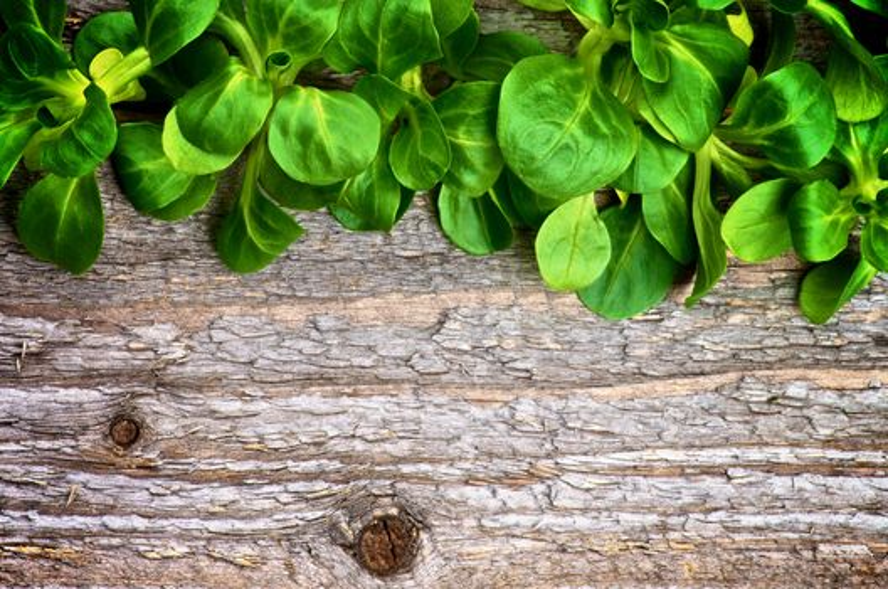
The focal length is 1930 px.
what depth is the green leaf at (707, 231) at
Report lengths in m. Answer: 0.44 m.
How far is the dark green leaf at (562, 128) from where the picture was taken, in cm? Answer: 41 cm.
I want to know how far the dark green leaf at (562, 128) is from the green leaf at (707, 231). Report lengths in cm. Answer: 5 cm.
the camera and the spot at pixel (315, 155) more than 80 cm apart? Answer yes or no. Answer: No.
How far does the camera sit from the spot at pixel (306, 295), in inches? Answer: 18 in.
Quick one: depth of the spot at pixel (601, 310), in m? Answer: 0.45 m.
